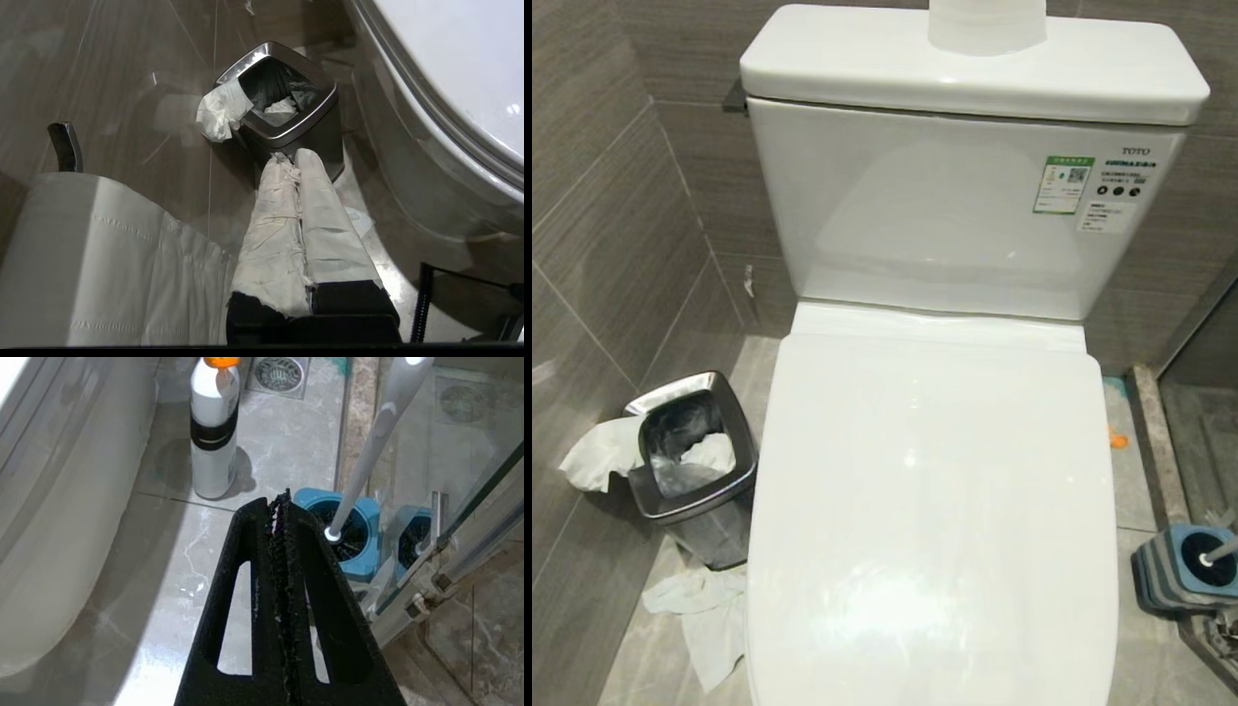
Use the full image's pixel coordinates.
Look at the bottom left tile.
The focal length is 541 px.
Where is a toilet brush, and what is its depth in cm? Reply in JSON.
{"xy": [388, 422], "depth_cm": 42.1}
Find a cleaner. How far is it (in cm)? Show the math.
Pixel: (214, 427)
Endpoints: (190, 418), (237, 419)
Size in the image = √((237 - 190)² + (419 - 418)²) = 47 px
Physical size ≈ 5.6 cm
Distance = focal length · physical size / size in the image = 541 · 5.6 / 47 = 64.5 cm
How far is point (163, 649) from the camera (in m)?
0.691
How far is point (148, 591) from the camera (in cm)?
72.3
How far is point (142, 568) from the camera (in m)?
0.737
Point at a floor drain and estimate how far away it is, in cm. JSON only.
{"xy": [278, 373], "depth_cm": 88.4}
